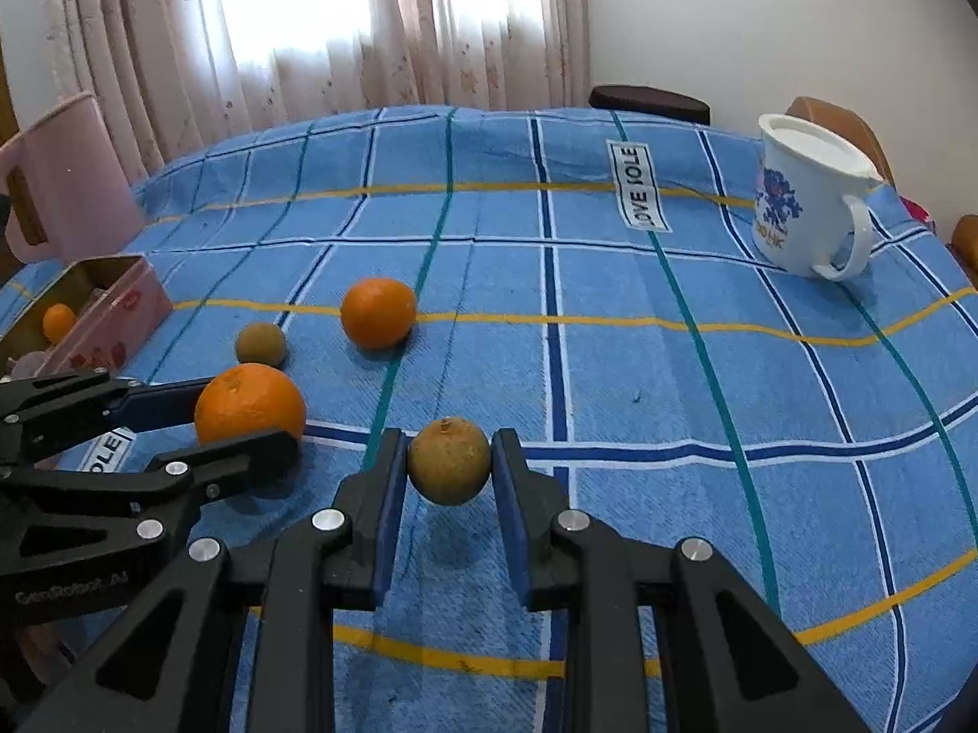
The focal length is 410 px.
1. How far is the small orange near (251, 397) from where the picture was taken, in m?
0.140 m
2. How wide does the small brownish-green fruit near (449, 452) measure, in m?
0.025 m
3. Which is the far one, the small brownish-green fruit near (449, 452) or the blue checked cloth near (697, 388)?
the blue checked cloth
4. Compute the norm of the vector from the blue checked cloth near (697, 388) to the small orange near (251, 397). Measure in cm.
18.4 cm
